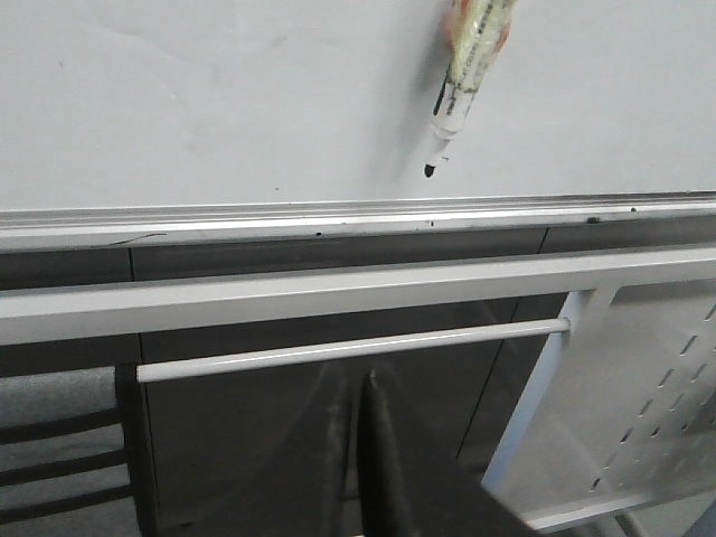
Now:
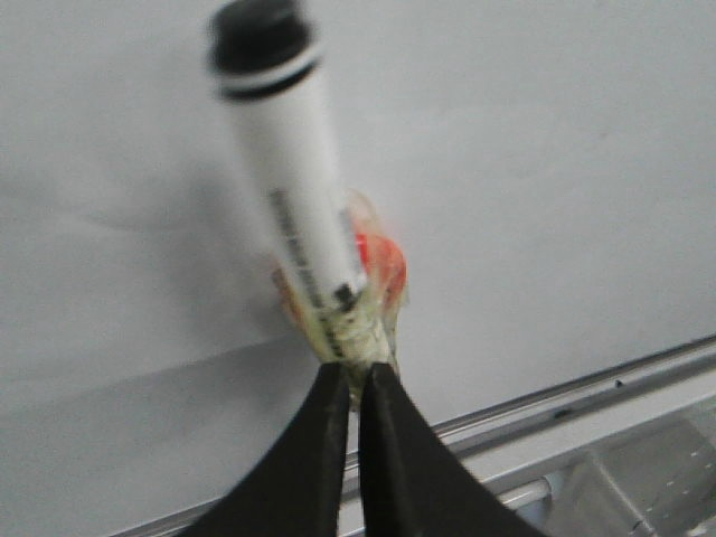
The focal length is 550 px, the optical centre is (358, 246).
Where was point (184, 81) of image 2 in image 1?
out of view
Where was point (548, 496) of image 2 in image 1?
[568, 329]
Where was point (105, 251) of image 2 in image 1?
out of view
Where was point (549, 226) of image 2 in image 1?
[608, 35]
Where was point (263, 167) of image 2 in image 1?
out of view
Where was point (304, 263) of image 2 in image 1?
out of view
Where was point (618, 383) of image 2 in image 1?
[633, 209]
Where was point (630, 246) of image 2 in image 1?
[654, 73]
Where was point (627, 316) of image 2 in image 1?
[646, 141]
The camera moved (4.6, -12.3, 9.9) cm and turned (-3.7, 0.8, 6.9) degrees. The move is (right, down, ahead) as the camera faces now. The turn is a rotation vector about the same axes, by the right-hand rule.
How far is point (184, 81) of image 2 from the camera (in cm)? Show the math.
Same point in image 1: out of view, so can't triangulate
Estimated depth ≈ 9.6 cm
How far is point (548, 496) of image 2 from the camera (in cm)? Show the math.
Same point in image 1: (568, 329)
Lens distortion: small
Without the rotation = (568, 329) rotated by (3.7, -0.8, -6.9) degrees = (564, 268)
Disparity in y = 268 − 496 = -228 px
Pixels from centre = 268 − 246 = 22 px
Depth = (focal length × move down − pixels from centre × move ahead) ÷ disparity = (550 × (-12.3) − 22 × 9.9) ÷ (-228) = (-6765 − 217.8) ÷ (-228) = -6982.8 ÷ (-228) = 30.6 cm
